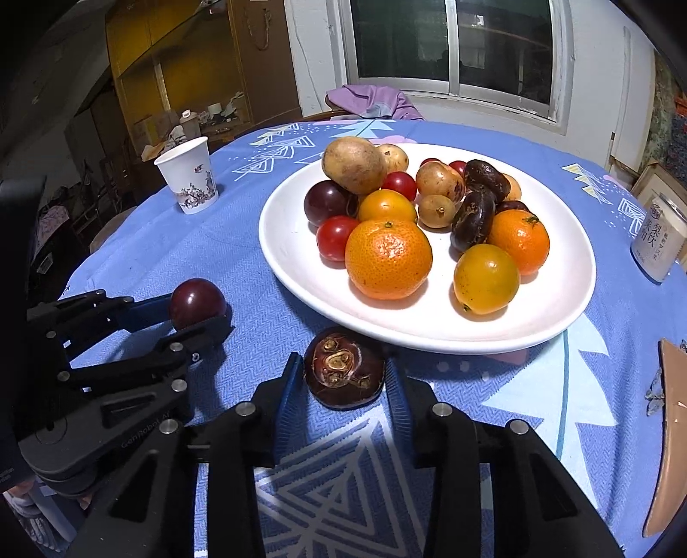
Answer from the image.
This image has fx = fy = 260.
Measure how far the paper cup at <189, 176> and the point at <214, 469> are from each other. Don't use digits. thirty centimetres
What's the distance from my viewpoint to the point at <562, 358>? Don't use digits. twelve centimetres
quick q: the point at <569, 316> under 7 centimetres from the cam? no
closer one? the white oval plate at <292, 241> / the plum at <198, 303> the plum
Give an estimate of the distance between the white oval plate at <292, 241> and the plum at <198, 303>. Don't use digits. eight centimetres
